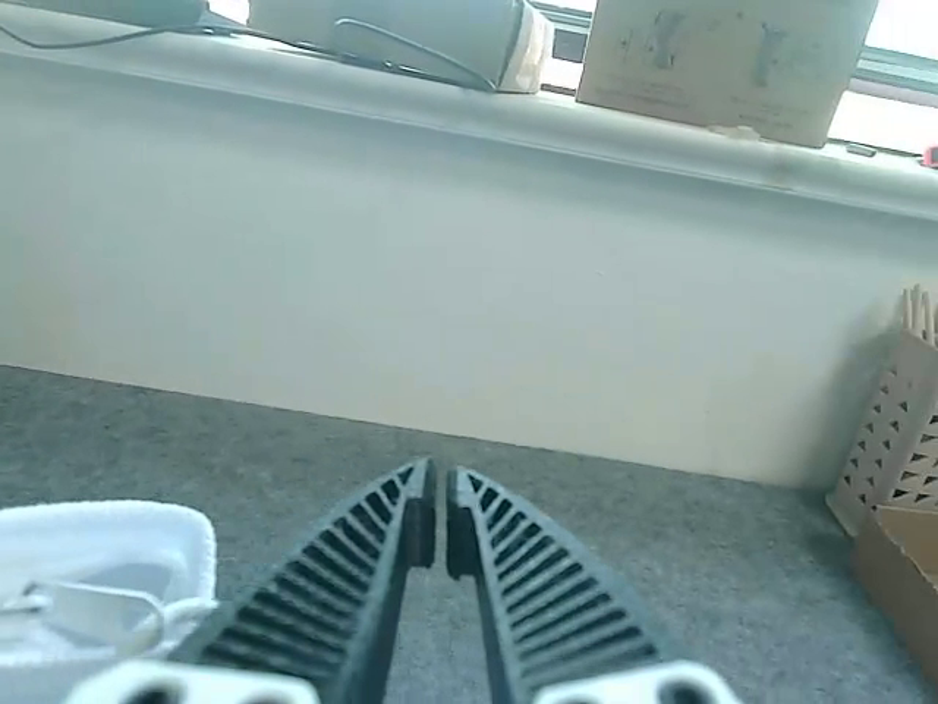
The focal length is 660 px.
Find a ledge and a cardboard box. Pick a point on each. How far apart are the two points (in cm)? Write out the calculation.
Ledge: pixel (660, 147), depth ≈ 42.7 cm
Cardboard box: pixel (726, 50), depth ≈ 41.5 cm
Gap in the image plane ≈ 6.8 cm
Depth gap = 42.7 - 41.5 = 1.2 cm
Distance = √(gap in the image plane² + depth gap²) = √(6.8² + 1.2²) = 6.9 cm
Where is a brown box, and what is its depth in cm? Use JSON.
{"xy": [902, 563], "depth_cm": 41.8}
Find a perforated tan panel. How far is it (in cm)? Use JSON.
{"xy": [894, 426], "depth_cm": 46.9}
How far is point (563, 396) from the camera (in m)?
0.529
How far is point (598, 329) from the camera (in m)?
0.504
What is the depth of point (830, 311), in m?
0.493
